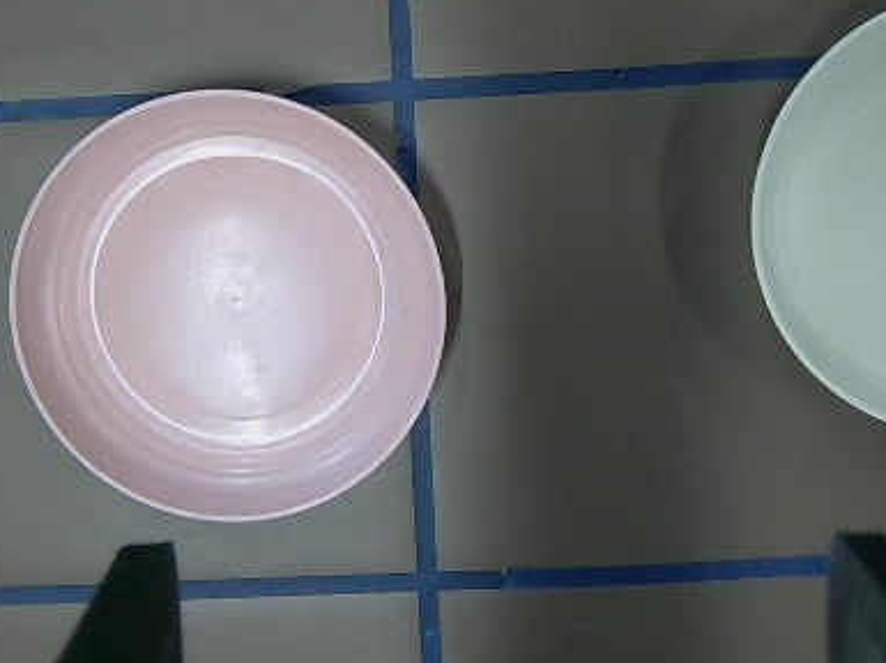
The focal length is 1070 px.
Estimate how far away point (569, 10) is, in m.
0.494
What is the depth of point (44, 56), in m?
0.506
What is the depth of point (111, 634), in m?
0.122
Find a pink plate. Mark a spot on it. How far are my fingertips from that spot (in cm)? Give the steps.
Where the fingertips would meet: at (496, 562), depth: about 16.0 cm
Pink plate: at (226, 284), depth: about 51.2 cm
Forward = object depth - fingertip depth = 51.2 - 16.0 = 35.2 cm
Right of the fingertips: about -10.2 cm
Down from the fingertips: about -0.7 cm
Straight-line distance = sqrt(forward^2 + right^2 + down^2) = sqrt(35.2^2 + (-10.2)^2 + (-0.7)^2) = 36.7 cm
